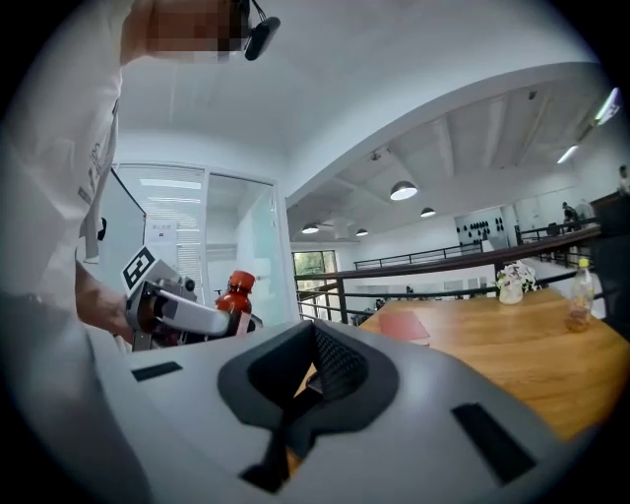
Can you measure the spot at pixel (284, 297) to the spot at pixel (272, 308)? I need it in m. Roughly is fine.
0.5 meters
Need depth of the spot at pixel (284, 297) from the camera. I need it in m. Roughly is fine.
1.9 meters
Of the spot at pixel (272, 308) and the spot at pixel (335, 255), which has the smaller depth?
the spot at pixel (272, 308)
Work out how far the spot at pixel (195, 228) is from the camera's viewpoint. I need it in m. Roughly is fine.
1.3 meters
